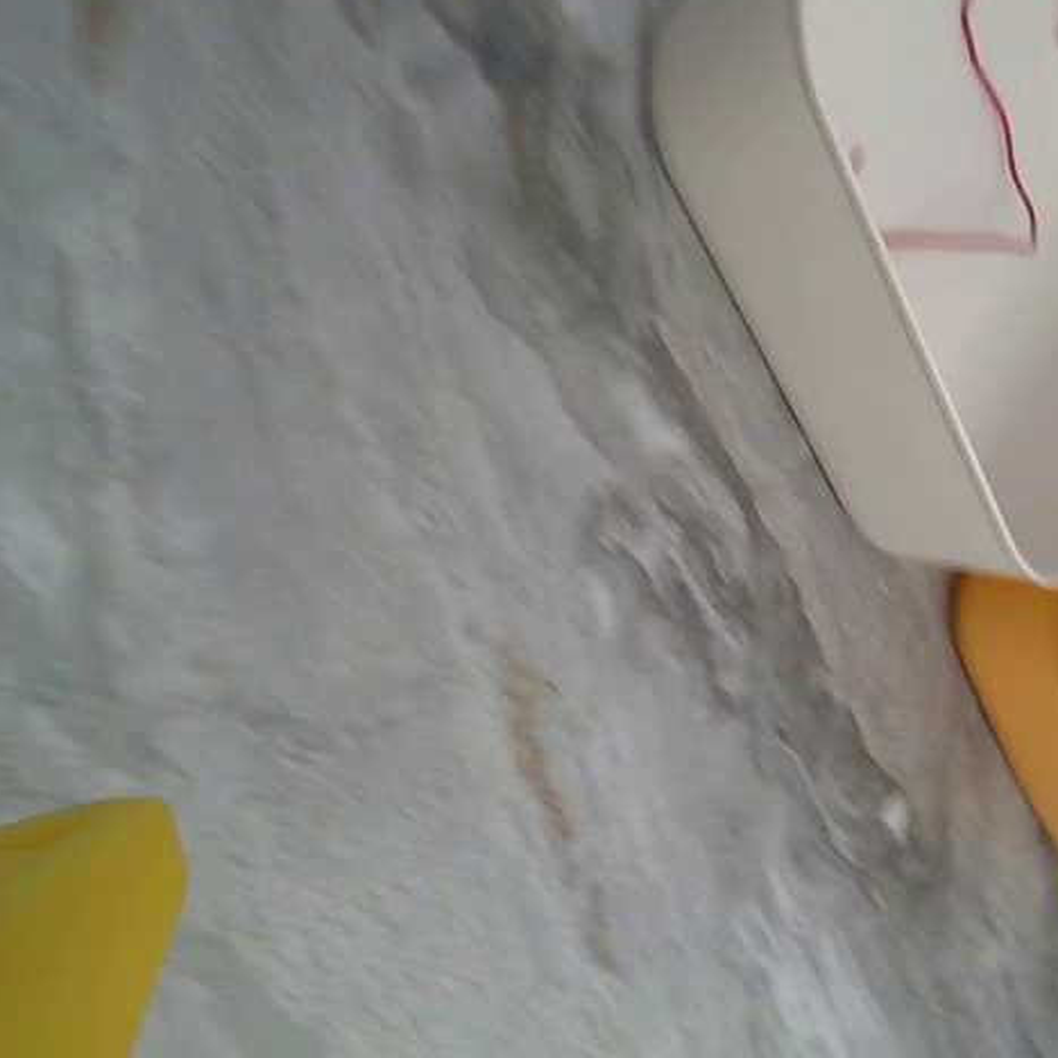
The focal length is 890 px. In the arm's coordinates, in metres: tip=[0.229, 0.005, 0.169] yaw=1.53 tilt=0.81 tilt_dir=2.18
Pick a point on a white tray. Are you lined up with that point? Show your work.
White tray: at (984, 399)
Where the gripper would land, going straight down: (206, 664)
Offset right in the picture: about 0.347 m
Offset up in the picture: about 0.093 m
Picture right, in the arm's axes = (cos(yaw), sin(yaw)) = (cos(1.53), sin(1.53)) = (0.041, 0.999)
Picture up, in the arm's axes = (-sin(yaw), cos(yaw)) = (-0.999, 0.041)
Move = offset right * picture right + offset up * picture up = 0.347 * (0.041, 0.999) + 0.093 * (-0.999, 0.041) = (-0.079, 0.350) m
New position = tip + move = (0.229, 0.005) + (-0.079, 0.350) = (0.150, 0.355) m
Distance to move = sqrt((-0.079)^2 + 0.350^2) = 0.359 m
Lined up (within 0.02 m)? 0.359 >= 0.02, so no
